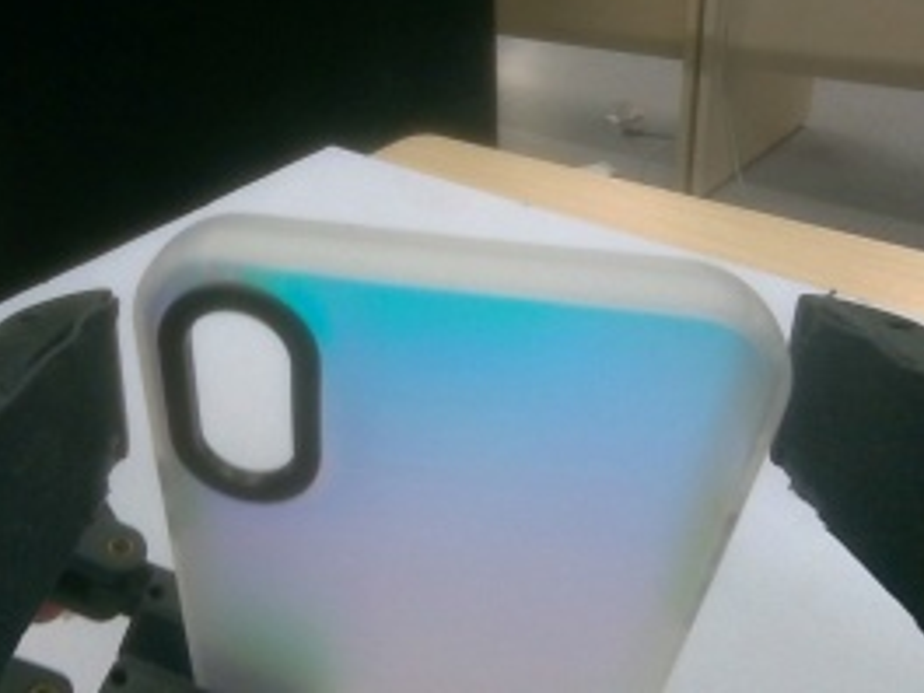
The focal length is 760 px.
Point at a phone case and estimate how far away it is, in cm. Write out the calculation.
Position in the image: (467, 544)
Edge pixels: (159, 455), (761, 455)
Size in the image = 761 − 159 = 602 px
Real size ≈ 6.1 cm
Depth = focal length × real size ÷ size in the image = 760 × 6.1 ÷ 602 = 7.7 cm
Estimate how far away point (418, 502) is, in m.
0.083
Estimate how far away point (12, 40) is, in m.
0.880
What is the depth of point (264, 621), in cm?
9.7
